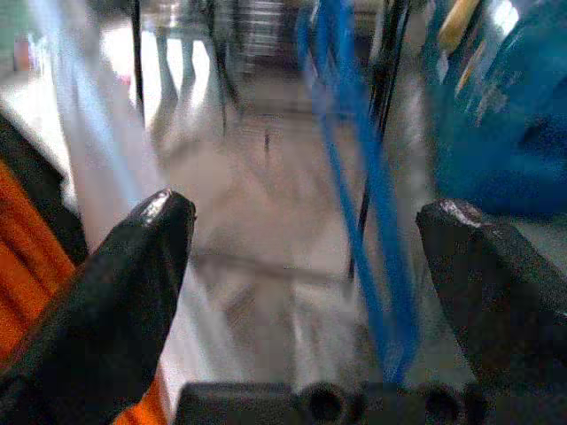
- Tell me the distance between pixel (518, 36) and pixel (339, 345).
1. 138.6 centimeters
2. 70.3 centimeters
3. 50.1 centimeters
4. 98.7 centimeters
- 2. 70.3 centimeters
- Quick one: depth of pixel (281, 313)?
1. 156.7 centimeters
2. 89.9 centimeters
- 2. 89.9 centimeters
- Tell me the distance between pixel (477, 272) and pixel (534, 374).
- 2.1 centimeters
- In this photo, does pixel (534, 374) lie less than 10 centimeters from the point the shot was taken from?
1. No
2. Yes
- 2. Yes
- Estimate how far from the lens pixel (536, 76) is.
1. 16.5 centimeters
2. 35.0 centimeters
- 2. 35.0 centimeters
